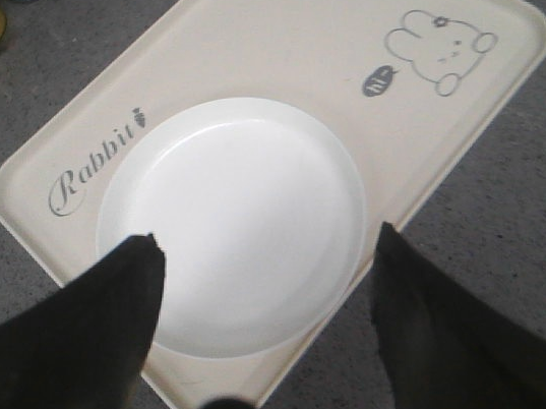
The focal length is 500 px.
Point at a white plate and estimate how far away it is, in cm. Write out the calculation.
Location: (247, 190)
Endpoints: (168, 119), (306, 331)
Size in pixels = √((306 - 168)² + (331 - 119)²) = 253 px
Actual size ≈ 17.9 cm
Distance from the camera = focal length · actual size / size in pixels = 500 · 17.9 / 253 = 35.4 cm
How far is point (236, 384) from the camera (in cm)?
30.9
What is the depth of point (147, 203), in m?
0.36
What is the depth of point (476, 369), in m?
0.07
